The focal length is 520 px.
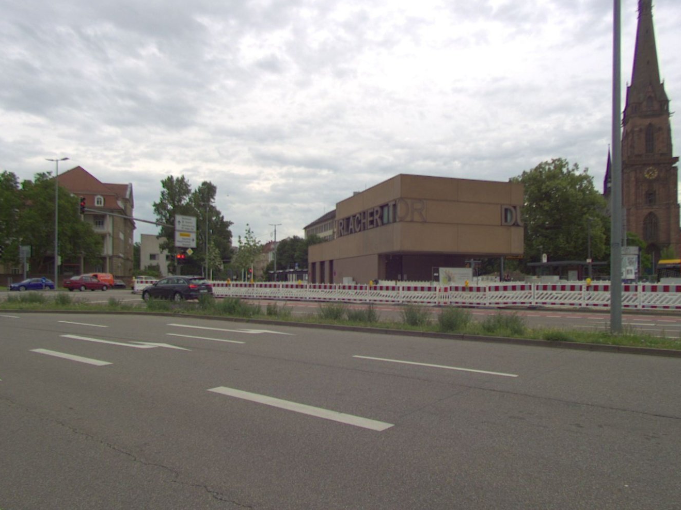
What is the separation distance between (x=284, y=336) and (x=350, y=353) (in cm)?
325

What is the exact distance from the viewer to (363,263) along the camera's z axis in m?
37.5

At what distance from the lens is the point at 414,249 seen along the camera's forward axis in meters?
31.9

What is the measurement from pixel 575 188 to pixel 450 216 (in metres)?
56.2

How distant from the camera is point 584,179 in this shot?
79.6 m

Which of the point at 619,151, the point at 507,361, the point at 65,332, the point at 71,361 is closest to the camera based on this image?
the point at 507,361

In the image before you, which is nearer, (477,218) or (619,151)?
(619,151)

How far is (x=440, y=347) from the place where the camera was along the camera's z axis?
1017cm

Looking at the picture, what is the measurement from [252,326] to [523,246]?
2470 cm

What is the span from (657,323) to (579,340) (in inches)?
315

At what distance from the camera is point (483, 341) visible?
34.7 feet

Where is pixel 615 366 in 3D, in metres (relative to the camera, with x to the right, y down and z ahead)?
(4.11, 1.63, 7.67)

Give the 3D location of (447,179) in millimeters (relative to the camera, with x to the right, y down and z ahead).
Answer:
(6780, -4668, 32862)

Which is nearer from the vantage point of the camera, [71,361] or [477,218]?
[71,361]

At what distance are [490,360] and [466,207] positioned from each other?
25.8 metres

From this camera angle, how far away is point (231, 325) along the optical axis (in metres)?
15.4

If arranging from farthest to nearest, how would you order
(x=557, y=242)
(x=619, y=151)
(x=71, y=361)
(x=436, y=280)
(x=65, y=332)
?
(x=557, y=242) → (x=436, y=280) → (x=65, y=332) → (x=619, y=151) → (x=71, y=361)

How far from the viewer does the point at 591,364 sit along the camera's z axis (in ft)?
26.0

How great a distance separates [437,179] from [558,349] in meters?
24.1

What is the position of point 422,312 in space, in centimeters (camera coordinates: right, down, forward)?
(228, 154, 1424)

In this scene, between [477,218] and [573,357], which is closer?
[573,357]

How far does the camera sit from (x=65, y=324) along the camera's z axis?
52.5 ft

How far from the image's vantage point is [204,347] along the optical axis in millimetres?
10626
